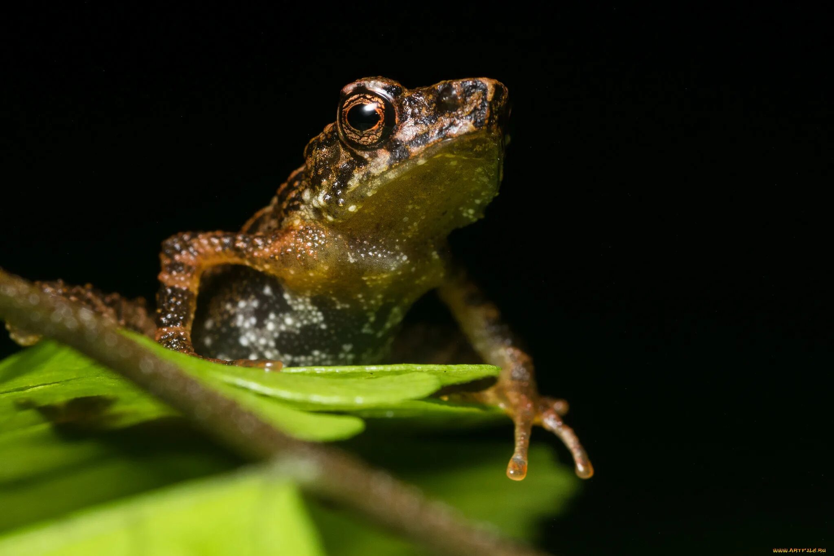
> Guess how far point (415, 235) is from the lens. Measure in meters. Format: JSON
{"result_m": 0.043}
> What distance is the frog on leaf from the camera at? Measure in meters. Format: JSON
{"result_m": 0.044}
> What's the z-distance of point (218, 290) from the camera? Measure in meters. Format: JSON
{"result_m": 0.048}
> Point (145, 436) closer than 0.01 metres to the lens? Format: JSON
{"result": false}
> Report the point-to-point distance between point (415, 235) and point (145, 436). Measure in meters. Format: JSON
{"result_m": 0.019}
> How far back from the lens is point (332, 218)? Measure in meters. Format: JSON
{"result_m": 0.043}
